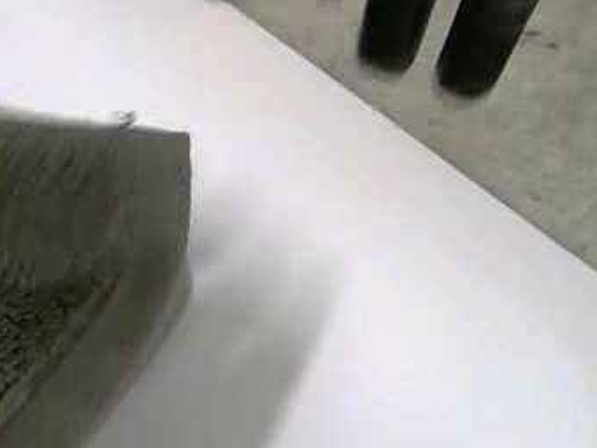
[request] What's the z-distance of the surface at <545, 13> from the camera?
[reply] It's about 20.1in away.
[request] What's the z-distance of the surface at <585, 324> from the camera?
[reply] It's about 17.9in away.
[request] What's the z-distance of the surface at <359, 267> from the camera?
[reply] It's about 12.7in away.
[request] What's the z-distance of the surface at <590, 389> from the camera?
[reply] It's about 15.1in away.
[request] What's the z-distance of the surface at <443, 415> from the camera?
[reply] It's about 10.6in away.
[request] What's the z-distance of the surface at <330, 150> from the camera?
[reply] It's about 16.8in away.
